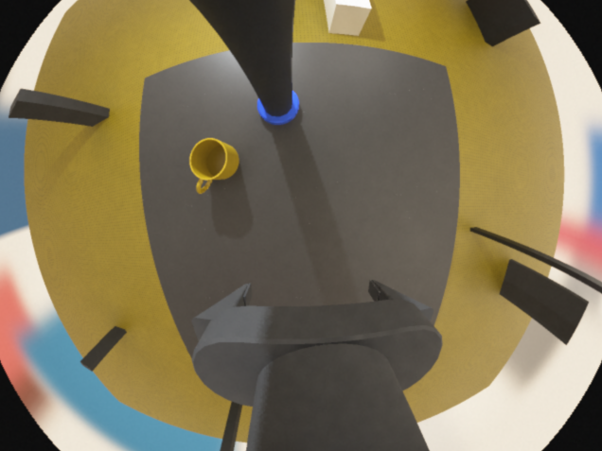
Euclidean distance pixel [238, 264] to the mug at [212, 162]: 251 millimetres
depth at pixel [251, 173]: 433 millimetres
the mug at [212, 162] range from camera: 420 millimetres
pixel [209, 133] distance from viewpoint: 409 millimetres
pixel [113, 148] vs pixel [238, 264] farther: pixel [113, 148]
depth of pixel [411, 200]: 454 millimetres
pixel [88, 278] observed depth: 1355 millimetres
